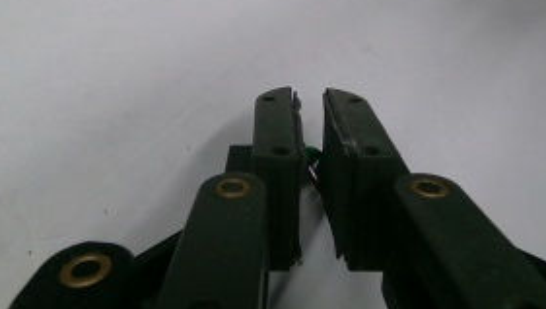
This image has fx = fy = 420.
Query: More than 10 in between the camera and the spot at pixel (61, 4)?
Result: No
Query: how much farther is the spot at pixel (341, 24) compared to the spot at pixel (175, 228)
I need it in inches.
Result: 1.4 in farther.
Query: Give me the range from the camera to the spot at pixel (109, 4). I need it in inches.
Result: 4.8 in from the camera.
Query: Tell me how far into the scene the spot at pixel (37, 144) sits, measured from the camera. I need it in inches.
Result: Looks like 4.0 in.
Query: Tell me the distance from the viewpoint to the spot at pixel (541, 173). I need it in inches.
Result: 5.1 in.
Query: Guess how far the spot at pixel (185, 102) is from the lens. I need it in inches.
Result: Maybe 4.5 in.
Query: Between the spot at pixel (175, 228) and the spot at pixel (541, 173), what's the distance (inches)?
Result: That's roughly 4.3 in.
